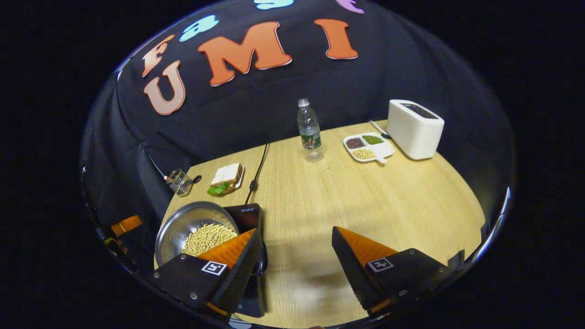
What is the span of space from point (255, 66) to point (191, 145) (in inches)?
22.25

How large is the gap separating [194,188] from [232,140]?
32.9 centimetres

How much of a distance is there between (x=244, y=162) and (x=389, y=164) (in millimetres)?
546

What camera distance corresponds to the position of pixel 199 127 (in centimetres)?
59.5

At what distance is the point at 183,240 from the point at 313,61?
868 mm

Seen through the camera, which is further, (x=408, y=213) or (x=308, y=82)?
(x=308, y=82)

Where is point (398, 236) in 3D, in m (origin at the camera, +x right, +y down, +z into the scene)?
(0.231, 0.171, 0.225)

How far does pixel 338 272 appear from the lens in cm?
21.0

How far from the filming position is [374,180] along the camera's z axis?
14.57 inches

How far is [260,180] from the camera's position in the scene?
0.48 metres

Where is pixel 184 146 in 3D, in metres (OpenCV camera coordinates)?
(-0.618, -0.134, 0.653)

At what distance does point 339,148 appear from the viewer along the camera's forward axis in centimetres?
52.6

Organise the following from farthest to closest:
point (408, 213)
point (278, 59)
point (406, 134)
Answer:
1. point (278, 59)
2. point (406, 134)
3. point (408, 213)

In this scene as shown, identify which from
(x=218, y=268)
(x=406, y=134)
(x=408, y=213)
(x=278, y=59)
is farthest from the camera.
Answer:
(x=278, y=59)

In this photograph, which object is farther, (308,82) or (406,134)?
(308,82)

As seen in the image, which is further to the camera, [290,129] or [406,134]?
[290,129]

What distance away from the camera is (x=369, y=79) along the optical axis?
1.706 feet

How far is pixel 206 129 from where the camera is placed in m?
0.61

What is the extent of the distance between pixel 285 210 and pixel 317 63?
0.65 meters

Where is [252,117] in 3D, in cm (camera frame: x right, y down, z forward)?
(-18.8, -26.0, 61.5)

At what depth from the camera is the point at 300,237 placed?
0.981ft

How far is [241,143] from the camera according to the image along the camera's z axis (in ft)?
2.30

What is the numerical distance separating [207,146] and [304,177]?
57.1 cm
